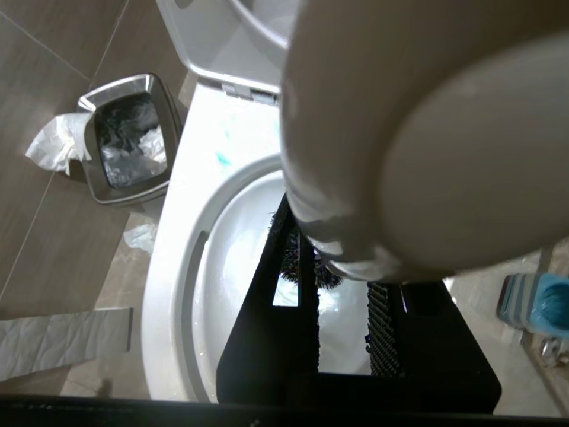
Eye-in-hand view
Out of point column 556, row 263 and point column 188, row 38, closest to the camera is point column 188, row 38.
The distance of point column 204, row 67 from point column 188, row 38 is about 1.9 in.
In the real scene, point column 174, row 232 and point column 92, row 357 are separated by 19.0 in, point to point.
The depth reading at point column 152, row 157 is 29.3 in.
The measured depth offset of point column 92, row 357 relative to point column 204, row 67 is 13.2 in.
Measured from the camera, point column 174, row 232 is 19.6 in away.
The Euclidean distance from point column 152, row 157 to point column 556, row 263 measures 33.2 in.
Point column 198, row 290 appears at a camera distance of 21.1 in.
